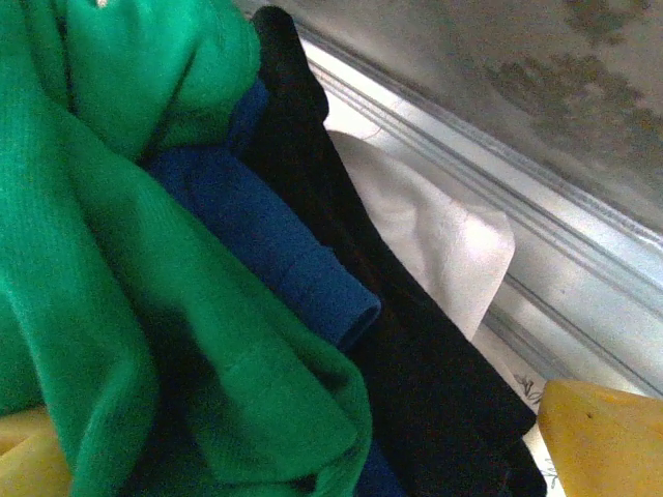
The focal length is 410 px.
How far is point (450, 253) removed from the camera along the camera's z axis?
0.432 feet

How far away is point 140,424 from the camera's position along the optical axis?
61 mm

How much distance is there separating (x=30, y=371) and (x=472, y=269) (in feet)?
0.365

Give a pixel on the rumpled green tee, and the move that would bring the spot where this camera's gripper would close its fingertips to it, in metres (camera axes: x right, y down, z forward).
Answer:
[124,259], offset (-0.036, -0.034, -0.027)

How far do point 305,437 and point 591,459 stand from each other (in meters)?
0.058

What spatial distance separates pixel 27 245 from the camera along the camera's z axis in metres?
0.058

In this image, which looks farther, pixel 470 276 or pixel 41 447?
pixel 470 276

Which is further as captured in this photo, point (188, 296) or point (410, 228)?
point (410, 228)

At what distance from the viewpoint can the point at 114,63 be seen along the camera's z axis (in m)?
0.083

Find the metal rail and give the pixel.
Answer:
(539, 217)

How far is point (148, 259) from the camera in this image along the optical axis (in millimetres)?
65

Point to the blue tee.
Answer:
(270, 249)

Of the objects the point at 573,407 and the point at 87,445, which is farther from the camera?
the point at 573,407

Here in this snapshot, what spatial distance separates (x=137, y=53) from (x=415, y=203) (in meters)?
0.096

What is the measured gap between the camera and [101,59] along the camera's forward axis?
8.2 centimetres

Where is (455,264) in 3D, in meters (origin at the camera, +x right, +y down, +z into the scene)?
(0.039, 0.005, 0.130)

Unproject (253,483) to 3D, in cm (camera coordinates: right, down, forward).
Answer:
(-1.2, 3.5, 6.1)

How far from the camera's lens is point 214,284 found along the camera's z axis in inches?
2.52

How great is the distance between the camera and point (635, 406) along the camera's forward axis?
7.5 cm

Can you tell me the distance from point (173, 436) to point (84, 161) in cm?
4.9
